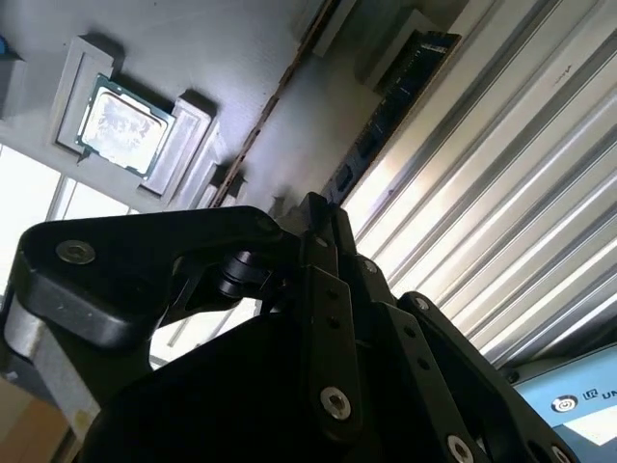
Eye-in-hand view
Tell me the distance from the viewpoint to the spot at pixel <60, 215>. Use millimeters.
222mm
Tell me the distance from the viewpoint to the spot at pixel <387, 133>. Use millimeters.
140mm
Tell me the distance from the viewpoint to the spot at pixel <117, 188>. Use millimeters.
204mm
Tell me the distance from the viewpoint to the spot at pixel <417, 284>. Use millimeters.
251mm
